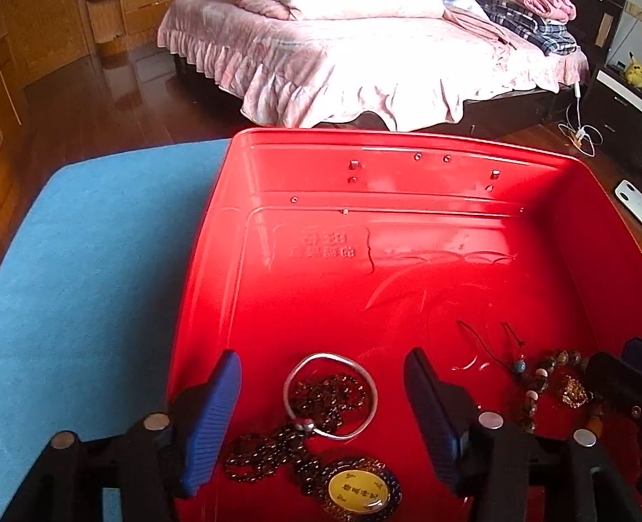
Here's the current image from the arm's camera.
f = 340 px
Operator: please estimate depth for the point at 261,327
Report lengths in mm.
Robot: The point at 261,327 lies at roughly 184 millimeters from the camera.
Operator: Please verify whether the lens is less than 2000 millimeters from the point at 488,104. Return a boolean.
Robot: true
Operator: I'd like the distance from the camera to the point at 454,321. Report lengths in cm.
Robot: The camera is separated from the point at 454,321 by 19.0 centimeters.
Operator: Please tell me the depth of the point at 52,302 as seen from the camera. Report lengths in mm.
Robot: The estimated depth of the point at 52,302 from the camera is 186 millimeters.
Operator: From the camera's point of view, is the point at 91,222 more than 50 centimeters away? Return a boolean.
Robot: false
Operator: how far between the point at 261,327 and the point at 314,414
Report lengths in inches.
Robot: The distance from the point at 261,327 to the point at 314,414 is 2.4 inches.
